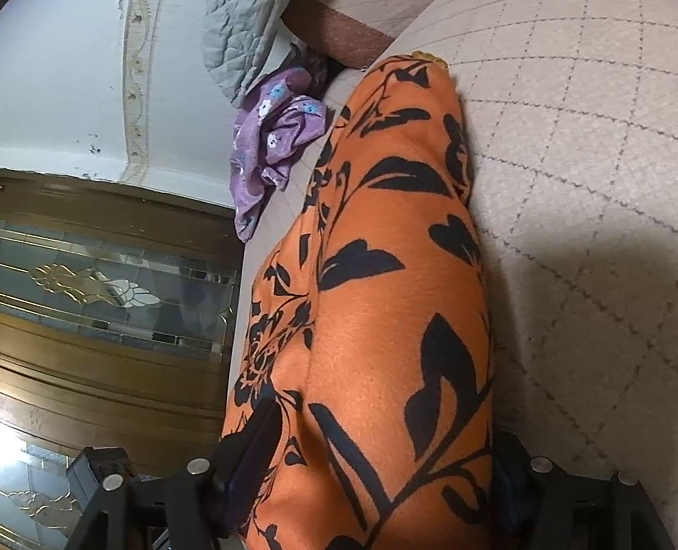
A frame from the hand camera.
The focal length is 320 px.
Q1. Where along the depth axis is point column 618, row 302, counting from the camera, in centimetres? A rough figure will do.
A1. 7 cm

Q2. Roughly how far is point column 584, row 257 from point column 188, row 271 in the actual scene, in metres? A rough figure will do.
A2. 1.21 m

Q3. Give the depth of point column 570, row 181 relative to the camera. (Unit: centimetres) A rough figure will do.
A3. 9 cm

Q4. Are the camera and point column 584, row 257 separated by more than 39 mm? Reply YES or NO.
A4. YES

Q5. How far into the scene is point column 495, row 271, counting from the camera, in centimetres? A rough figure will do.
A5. 12 cm

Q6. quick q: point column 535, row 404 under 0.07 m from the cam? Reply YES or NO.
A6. NO

